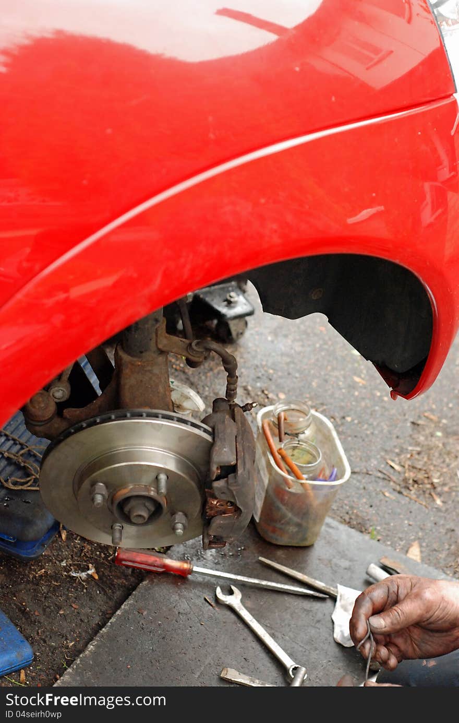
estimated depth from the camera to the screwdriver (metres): 1.44
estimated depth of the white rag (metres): 1.44
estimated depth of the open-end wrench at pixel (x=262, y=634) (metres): 1.39
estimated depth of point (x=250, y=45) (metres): 0.92
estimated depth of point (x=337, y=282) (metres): 1.24
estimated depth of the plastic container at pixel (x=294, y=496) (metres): 1.48
